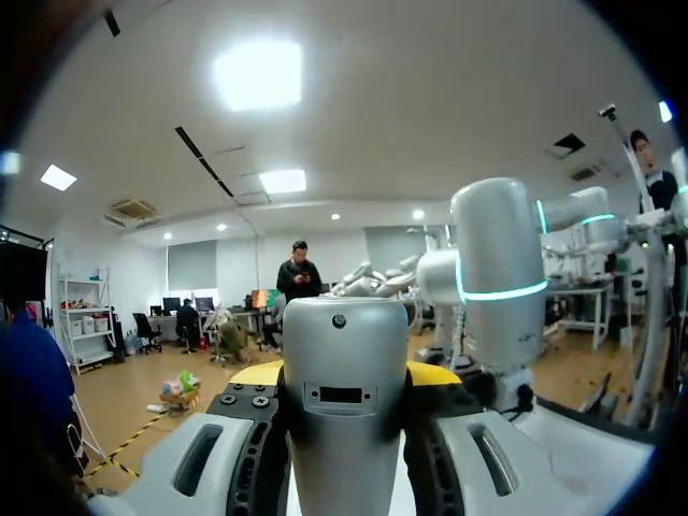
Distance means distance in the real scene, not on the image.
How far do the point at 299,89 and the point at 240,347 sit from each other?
332.2cm

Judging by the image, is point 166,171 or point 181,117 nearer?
point 181,117

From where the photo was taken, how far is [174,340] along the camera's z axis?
154.63 inches

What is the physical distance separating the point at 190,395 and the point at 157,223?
131.07 inches

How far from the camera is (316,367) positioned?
0.236ft

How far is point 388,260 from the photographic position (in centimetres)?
491.7

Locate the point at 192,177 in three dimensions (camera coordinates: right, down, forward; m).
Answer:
(-2.006, -1.133, 2.251)

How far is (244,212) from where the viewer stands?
11.748ft

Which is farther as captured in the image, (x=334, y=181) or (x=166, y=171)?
(x=334, y=181)

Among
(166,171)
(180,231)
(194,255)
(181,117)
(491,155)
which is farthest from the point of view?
(194,255)

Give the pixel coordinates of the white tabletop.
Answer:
(581, 457)

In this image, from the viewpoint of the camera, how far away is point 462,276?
8.63 inches

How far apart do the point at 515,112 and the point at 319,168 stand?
247.1cm

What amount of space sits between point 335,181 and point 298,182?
21.69 inches

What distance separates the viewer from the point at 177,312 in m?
3.700

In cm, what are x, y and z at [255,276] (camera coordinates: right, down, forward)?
(-199.2, 22.3, 452.8)

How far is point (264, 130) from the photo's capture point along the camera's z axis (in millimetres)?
1802

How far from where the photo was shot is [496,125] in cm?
174.5
